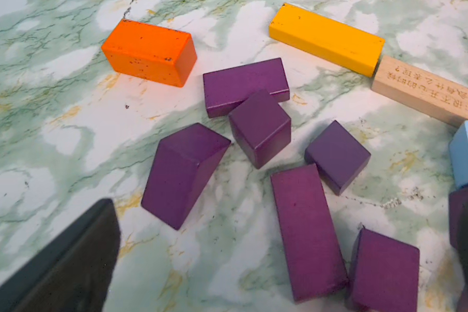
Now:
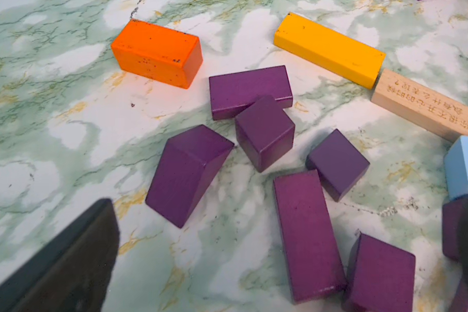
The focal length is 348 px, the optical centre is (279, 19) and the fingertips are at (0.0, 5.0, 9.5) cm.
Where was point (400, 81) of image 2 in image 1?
[401, 67]
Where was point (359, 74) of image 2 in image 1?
[358, 62]
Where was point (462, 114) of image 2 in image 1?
[467, 98]
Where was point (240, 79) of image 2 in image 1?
[235, 75]
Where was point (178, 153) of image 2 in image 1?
[171, 154]
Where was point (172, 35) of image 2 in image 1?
[163, 34]
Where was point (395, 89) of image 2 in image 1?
[396, 75]
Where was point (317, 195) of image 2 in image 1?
[316, 190]
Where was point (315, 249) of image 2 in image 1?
[316, 246]
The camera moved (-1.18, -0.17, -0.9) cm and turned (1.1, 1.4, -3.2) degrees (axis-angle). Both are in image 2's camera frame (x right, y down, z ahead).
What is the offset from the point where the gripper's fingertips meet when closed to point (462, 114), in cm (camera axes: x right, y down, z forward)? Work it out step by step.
In image 1: (467, 98)
Lens distortion: small
Without the rotation = (467, 98) rotated by (-1.1, -1.4, 3.2) degrees = (452, 114)
Shift in x = 452 - 462 = -10 px
Pixels from centre = 452 - 279 = 173 px
Depth = (focal length * move right - pixels from centre * move ahead) / shift = (348 * (-1.18) - 173 * (-0.9)) / (-10) = (-410.64 - (-155.7)) / (-10) = -254.94 / (-10) = 25.5 cm
Right of the camera ~ 13.4 cm
Down from the camera ~ 6.6 cm
From the fingertips = (right, down, depth) - fingertips = (13.4, 6.6, 25.5) - (0.0, 5.0, 9.5) = (13.4, 1.6, 16.0) cm
If I closed now, would that point be between the fingertips? no
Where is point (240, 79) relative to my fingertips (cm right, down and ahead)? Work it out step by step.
In image 1: (235, 75)
Lens distortion: small
Without the rotation = (235, 75) rotated by (-1.1, -1.4, 3.2) degrees = (223, 79)
Shift in x = 223 - 240 = -17 px
Pixels from centre = 223 - 279 = -56 px
Depth = (focal length * move right - pixels from centre * move ahead) / shift = (348 * (-1.18) - (-56) * (-0.9)) / (-17) = (-410.64 - 50.4) / (-17) = -461.04 / (-17) = 27.1 cm
Right of the camera ~ -3.1 cm
Down from the camera ~ 4.4 cm
From the fingertips = (right, down, depth) - fingertips = (-3.1, 4.4, 27.1) - (0.0, 5.0, 9.5) = (-3.1, -0.6, 17.6) cm
If I closed now, would that point be between the fingertips? no
